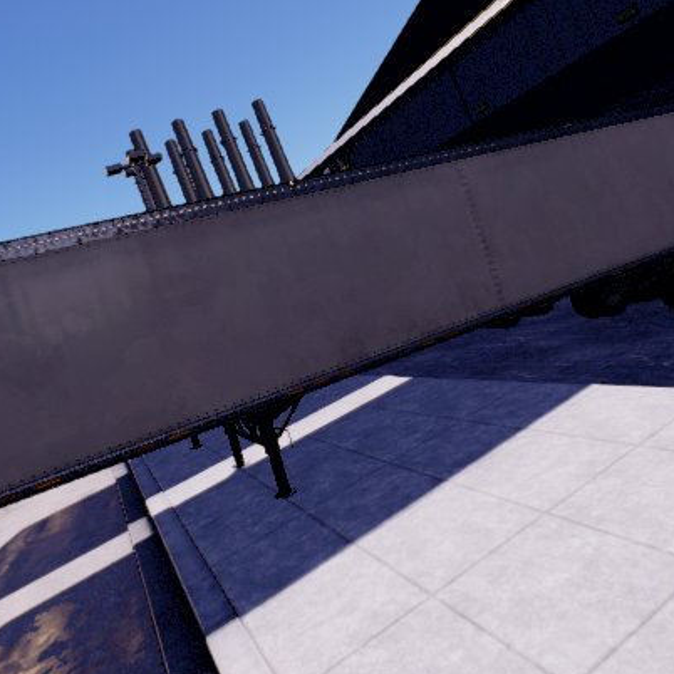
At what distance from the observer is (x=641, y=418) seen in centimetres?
595

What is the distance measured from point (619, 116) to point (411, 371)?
23.1ft

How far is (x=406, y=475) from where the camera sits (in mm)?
6614

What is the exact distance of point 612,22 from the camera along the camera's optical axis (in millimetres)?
13146

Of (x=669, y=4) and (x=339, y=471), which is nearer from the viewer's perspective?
(x=339, y=471)

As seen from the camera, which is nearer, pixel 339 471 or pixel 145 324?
pixel 145 324

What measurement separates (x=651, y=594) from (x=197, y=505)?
6089 millimetres

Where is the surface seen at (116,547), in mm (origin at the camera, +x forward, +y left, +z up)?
(8504, 3503, -3268)

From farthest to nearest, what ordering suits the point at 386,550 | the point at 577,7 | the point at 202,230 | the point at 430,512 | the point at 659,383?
the point at 577,7 → the point at 659,383 → the point at 202,230 → the point at 430,512 → the point at 386,550

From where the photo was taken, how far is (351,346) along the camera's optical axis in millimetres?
7645

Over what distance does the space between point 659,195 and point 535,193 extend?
9.89 ft

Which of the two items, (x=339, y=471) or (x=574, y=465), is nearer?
(x=574, y=465)

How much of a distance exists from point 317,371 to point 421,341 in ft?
5.64

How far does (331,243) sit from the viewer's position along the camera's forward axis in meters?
7.58

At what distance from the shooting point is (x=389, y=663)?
12.8 feet

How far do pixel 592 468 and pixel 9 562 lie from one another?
32.3 feet

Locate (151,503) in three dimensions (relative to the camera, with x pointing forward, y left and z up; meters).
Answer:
(8.99, 3.12, -2.73)

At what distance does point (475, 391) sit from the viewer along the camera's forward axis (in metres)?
8.63

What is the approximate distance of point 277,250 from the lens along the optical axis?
7.22m

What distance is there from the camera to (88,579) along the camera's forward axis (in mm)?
7708

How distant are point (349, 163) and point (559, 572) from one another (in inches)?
886

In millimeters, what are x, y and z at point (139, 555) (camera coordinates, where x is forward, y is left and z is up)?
(7661, 2808, -3039)

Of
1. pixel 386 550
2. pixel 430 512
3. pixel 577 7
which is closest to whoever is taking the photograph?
pixel 386 550
